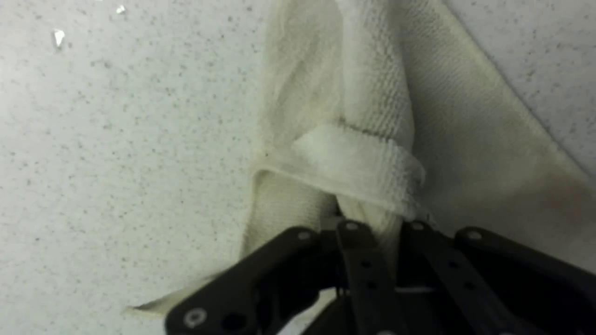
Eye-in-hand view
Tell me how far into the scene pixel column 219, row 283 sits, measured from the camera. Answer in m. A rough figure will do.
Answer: 0.10 m
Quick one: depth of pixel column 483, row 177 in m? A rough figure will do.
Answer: 0.17 m
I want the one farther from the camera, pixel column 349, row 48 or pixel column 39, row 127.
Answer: Pixel column 39, row 127
